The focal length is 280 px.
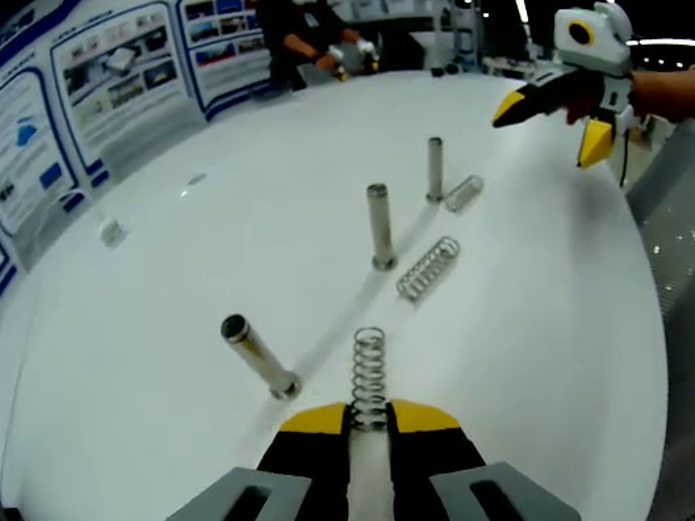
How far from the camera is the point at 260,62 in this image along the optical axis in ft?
6.481

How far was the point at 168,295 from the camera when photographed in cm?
20.2

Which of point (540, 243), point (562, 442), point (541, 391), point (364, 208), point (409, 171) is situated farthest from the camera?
point (409, 171)

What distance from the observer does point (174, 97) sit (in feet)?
5.004

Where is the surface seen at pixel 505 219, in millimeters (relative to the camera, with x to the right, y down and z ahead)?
(131, -35, 205)

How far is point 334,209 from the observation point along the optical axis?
250 millimetres

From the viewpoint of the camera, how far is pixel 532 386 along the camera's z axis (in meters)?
0.107

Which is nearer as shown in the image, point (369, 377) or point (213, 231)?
point (369, 377)

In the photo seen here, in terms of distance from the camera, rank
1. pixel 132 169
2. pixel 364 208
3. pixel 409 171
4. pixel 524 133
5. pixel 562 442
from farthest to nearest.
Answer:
pixel 132 169
pixel 524 133
pixel 409 171
pixel 364 208
pixel 562 442

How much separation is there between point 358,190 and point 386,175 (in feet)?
0.140

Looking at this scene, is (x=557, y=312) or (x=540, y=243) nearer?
(x=557, y=312)

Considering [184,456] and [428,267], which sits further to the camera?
[428,267]

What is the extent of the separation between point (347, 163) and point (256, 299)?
0.213 meters

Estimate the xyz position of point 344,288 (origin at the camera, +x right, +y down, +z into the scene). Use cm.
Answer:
(-0.2, 1.8, 17.8)

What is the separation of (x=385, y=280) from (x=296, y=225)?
0.341 feet

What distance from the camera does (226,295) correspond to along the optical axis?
0.191 metres

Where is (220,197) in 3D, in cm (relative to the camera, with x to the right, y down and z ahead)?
(-16.3, -8.1, 32.5)

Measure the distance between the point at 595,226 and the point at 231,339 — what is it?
0.954 feet

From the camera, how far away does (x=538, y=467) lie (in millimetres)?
77

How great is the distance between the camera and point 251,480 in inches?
1.93

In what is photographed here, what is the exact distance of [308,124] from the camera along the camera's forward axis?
0.527 meters

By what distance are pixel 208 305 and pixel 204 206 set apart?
180 millimetres

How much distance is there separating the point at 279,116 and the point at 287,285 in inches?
25.79
